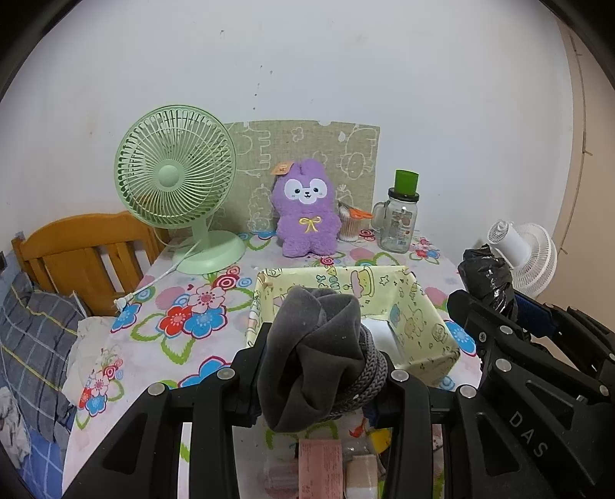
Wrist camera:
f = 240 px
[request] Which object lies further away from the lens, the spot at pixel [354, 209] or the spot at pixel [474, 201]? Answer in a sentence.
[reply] That would be the spot at pixel [474, 201].
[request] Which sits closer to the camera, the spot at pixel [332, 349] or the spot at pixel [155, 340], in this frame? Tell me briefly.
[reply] Closer: the spot at pixel [332, 349]
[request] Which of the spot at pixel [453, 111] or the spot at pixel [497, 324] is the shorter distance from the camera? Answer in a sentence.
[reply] The spot at pixel [497, 324] is nearer.
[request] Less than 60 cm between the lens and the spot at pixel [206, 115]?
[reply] yep
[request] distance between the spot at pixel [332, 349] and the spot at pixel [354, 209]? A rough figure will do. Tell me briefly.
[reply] ~49 cm
